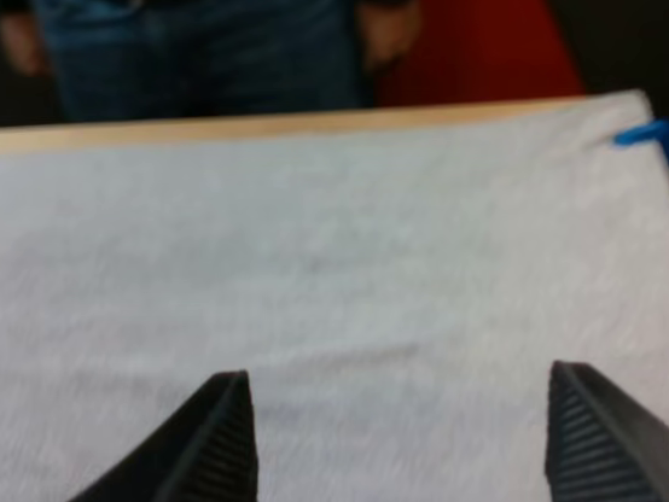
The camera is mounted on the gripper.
Operator: depth of the spot at (442, 384)
Robot: 50.8 cm
Operator: am i right that the spot at (622, 136) is further from camera than the spot at (217, 121)
Robot: no
Operator: The spot at (341, 243) vs the person at (198, 33): is the first one nearer the camera?
Robot: yes
Operator: From where this photo was taken, how far away is the spot at (121, 135)?
Robot: 81.2 cm
Operator: Please estimate how far the person at (198, 33) lies from the spot at (622, 136).
Robot: 45.9 cm
Operator: Would the spot at (209, 34) be more than 200 cm from the camera in this shot?
Robot: no
Operator: How far is the spot at (207, 34) from me, looking through this camera?
Robot: 82.2 cm
